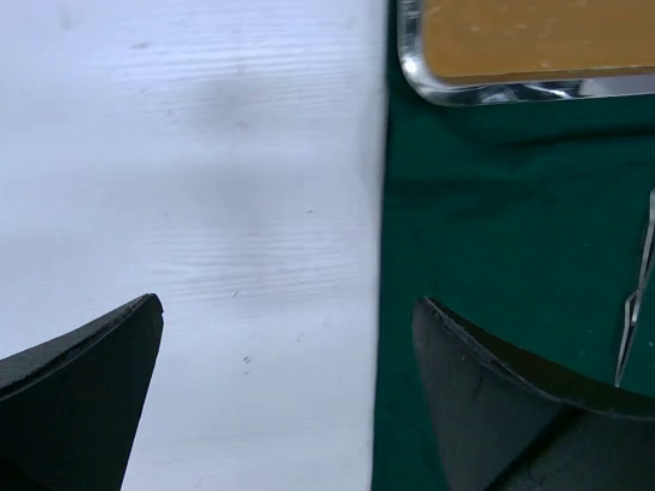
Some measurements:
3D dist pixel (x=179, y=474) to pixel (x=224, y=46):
0.304 metres
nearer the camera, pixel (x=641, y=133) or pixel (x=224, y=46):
pixel (x=224, y=46)
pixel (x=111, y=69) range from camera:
0.266 metres
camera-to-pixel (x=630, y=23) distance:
0.313 metres
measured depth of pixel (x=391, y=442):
0.376 metres
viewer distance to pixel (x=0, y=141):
0.264 metres
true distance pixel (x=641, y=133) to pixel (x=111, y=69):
0.345 metres
